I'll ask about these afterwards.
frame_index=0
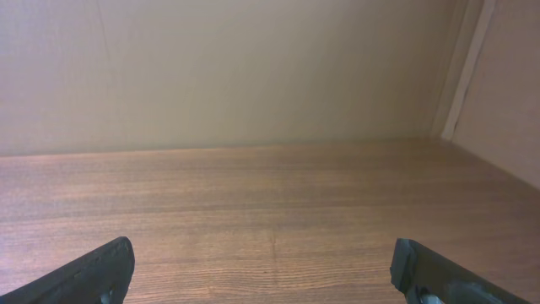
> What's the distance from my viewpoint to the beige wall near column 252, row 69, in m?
0.579 m
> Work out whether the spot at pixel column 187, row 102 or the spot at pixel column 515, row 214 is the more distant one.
the spot at pixel column 187, row 102
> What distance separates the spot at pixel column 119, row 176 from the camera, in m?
0.508 m
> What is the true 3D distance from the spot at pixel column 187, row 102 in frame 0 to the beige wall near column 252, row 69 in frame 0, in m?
0.158 m
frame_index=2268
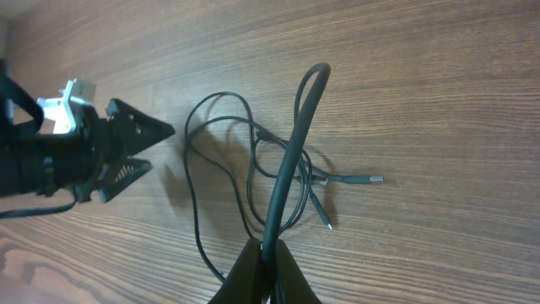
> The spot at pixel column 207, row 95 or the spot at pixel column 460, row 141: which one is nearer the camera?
the spot at pixel column 460, row 141
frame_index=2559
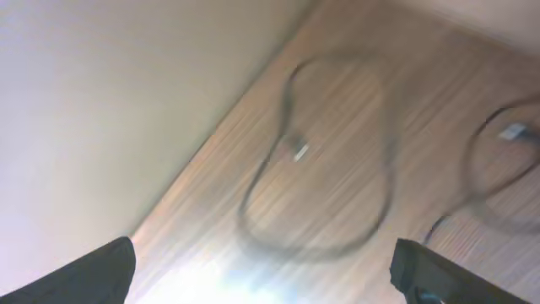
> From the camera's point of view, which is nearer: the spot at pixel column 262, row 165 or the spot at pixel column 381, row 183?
the spot at pixel column 381, row 183
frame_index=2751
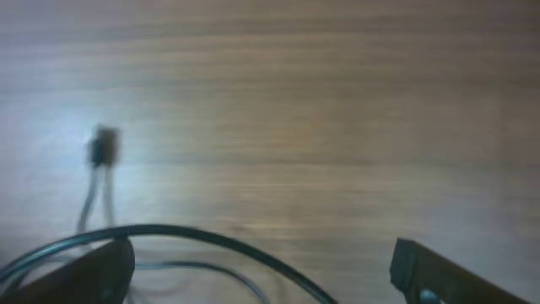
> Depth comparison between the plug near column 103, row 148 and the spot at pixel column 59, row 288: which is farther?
the plug near column 103, row 148
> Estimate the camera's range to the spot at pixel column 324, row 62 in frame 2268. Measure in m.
0.319 m
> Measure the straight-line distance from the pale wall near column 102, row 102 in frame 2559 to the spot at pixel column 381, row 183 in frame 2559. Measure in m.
0.368 m
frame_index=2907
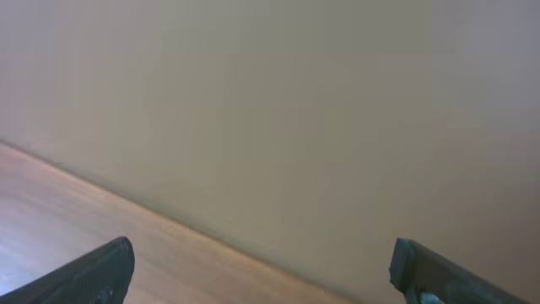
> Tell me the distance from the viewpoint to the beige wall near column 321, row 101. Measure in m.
0.365 m
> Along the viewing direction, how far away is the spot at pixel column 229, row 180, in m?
0.469 m
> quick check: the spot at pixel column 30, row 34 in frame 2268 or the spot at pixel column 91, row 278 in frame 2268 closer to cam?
the spot at pixel column 91, row 278 in frame 2268
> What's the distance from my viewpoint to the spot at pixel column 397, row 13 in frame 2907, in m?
0.298 m
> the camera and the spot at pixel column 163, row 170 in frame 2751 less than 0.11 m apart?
no
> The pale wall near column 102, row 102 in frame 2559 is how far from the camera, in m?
0.338 m
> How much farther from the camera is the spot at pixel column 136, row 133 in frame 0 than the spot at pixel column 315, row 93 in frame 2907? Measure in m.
0.245 m
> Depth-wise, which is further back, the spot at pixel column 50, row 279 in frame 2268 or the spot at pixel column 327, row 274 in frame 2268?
the spot at pixel column 50, row 279 in frame 2268
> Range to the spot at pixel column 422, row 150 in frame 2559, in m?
0.342 m
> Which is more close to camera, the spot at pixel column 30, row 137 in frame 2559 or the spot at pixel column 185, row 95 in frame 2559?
the spot at pixel column 30, row 137 in frame 2559
